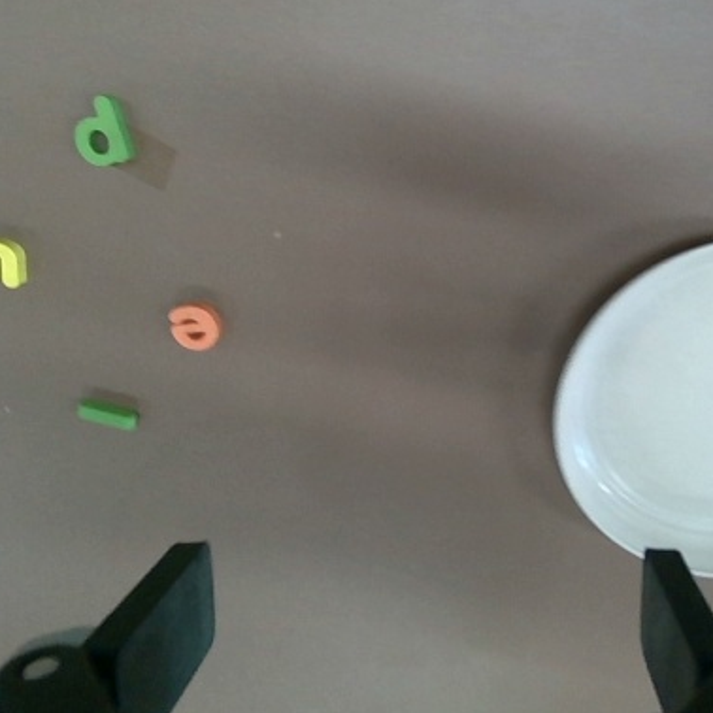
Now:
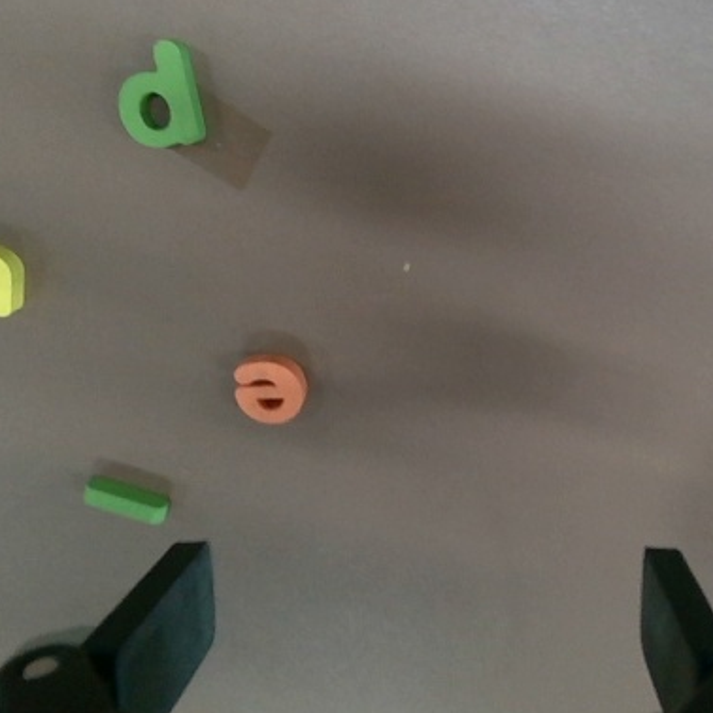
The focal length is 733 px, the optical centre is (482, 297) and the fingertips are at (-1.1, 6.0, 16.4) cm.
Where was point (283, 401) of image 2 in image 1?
[205, 333]
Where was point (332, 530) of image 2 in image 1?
[250, 424]
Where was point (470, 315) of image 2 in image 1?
[327, 265]
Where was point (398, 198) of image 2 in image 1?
[269, 189]
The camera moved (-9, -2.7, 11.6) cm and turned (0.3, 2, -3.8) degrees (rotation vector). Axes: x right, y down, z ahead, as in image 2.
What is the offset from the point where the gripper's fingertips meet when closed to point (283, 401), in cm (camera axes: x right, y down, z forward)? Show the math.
Same point in image 1: (205, 333)
Lens distortion: small
With the camera's turn undone = (205, 333) rotated by (-0.3, -2, 3.8) degrees = (173, 318)
Disparity in x = 173 - 283 = -110 px
Pixels from centre = 173 - 482 = -309 px
Depth = (focal length * move right - pixels from centre * move ahead) / disparity = (733 * (-9) - (-309) * 11.6) / (-110) = (-6597 - (-3584.4)) / (-110) = -3012.6 / (-110) = 27.4 cm
Right of the camera = (x - centre x) * depth / focal length = (283 - 482) * 27.4 / 733 = -7.4 cm
Down from the camera = (y - centre y) * depth / focal length = (401 - 297) * 27.4 / 733 = 3.9 cm
Offset = (right, down, depth) - fingertips = (-7.4, 3.9, 27.4) - (-1.1, 6.0, 16.4) = (-6.3, -2.1, 11.0) cm
Between the fingers? no
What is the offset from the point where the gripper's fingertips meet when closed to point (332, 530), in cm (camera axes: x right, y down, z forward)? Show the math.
Same point in image 1: (250, 424)
Lens distortion: small
With the camera's turn undone = (250, 424) rotated by (-0.3, -2, 3.8) degrees = (213, 413)
Disparity in x = 213 - 332 = -119 px
Pixels from centre = 213 - 482 = -269 px
Depth = (focal length * move right - pixels from centre * move ahead) / disparity = (733 * (-9) - (-269) * 11.6) / (-119) = (-6597 - (-3120.4)) / (-119) = -3476.6 / (-119) = 29.2 cm
Right of the camera = (x - centre x) * depth / focal length = (332 - 482) * 29.2 / 733 = -6.0 cm
Down from the camera = (y - centre y) * depth / focal length = (530 - 297) * 29.2 / 733 = 9.3 cm
Offset = (right, down, depth) - fingertips = (-6.0, 9.3, 29.2) - (-1.1, 6.0, 16.4) = (-4.9, 3.3, 12.8) cm
Between the fingers? no
